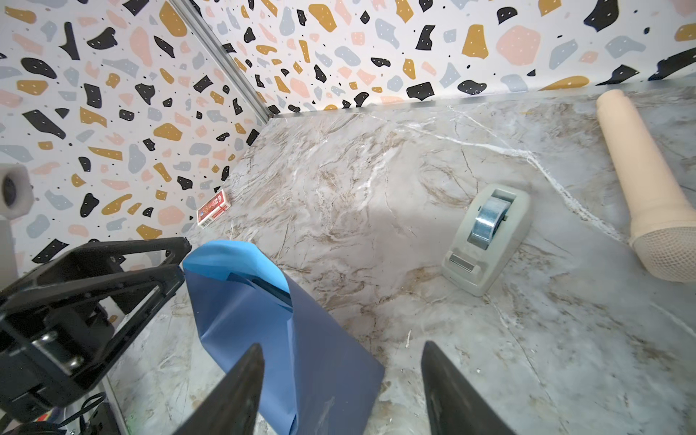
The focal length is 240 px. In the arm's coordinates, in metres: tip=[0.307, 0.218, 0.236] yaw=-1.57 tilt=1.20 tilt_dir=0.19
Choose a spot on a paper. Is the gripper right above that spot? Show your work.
Paper: at (264, 331)
Spot straight below the gripper: (432, 399)
Offset right in the image ≈ -0.122 m
Offset up in the image ≈ 0.046 m
Image right, in the arm's axes = (cos(yaw), sin(yaw)) = (cos(-1.57), sin(-1.57)) = (0.001, -1.000)
Image up, in the arm's axes = (-sin(yaw), cos(yaw)) = (1.000, 0.001)
Move = offset right × image right + offset up × image up = -0.122 × (0.001, -1.000) + 0.046 × (1.000, 0.001) = (0.046, 0.122) m
Target = tip + move = (0.307, 0.218) + (0.046, 0.122) = (0.353, 0.340) m
Length of the move = √(0.046² + 0.122²) = 0.130 m
Lined up (within 0.02 m)? 0.130 ≥ 0.02, so no
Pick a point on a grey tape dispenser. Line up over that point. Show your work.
Grey tape dispenser: at (486, 237)
Spot straight below the gripper: (432, 399)
Offset right in the image ≈ 0.095 m
Offset up in the image ≈ 0.127 m
Image right, in the arm's axes = (cos(yaw), sin(yaw)) = (cos(-1.57), sin(-1.57)) = (0.001, -1.000)
Image up, in the arm's axes = (-sin(yaw), cos(yaw)) = (1.000, 0.001)
Move = offset right × image right + offset up × image up = 0.095 × (0.001, -1.000) + 0.127 × (1.000, 0.001) = (0.127, -0.095) m
Target = tip + move = (0.307, 0.218) + (0.127, -0.095) = (0.434, 0.123) m
Length of the move = √(0.127² + (-0.095)²) = 0.159 m
Lined up already (within 0.02 m)? 0.159 ≥ 0.02, so no
